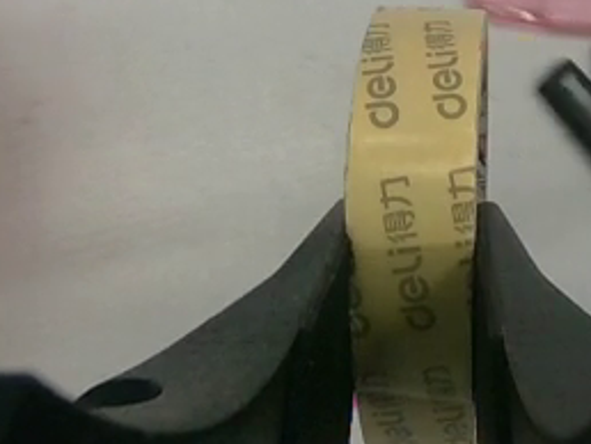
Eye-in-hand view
Range to the point at (447, 333)? Use centimeters. Format: JSON
Answer:
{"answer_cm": 14}
Range to the point at (564, 342)? Use centimeters. Format: JSON
Answer:
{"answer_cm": 9}
Range to the point at (463, 227)? Use centimeters. Format: JSON
Answer:
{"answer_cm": 13}
Range to the point at (221, 62)? Use centimeters. Format: JSON
Answer:
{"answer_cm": 39}
Range to the point at (493, 218)? Use centimeters. Format: JSON
Answer:
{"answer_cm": 14}
Range to the point at (468, 193)? Use centimeters. Format: JSON
Answer:
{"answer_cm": 13}
How far away does the point at (564, 305) sit from the point where this was shot? Use centimeters. Format: JSON
Answer:
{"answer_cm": 10}
